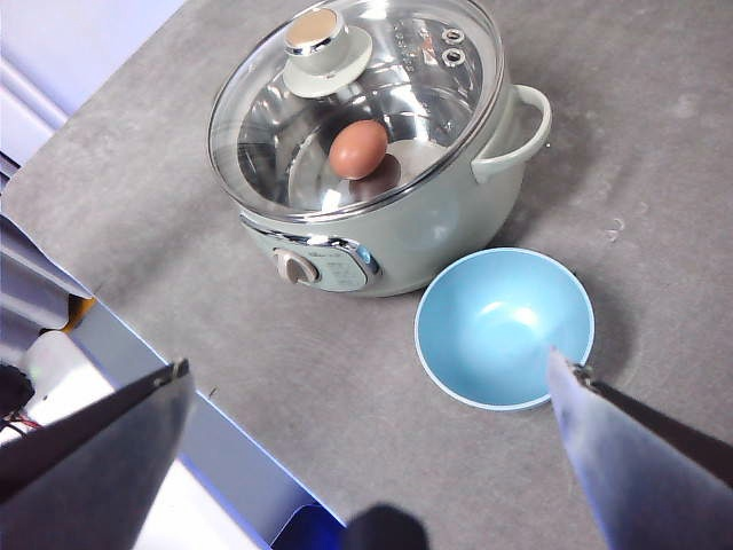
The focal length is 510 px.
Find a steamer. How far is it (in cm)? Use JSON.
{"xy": [389, 218], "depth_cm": 34.5}
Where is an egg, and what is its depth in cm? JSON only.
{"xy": [357, 148], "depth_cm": 43.5}
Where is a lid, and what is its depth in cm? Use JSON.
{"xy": [435, 81], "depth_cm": 45.4}
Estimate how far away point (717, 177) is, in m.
0.41
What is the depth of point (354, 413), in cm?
41.5
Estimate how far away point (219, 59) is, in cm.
72.9
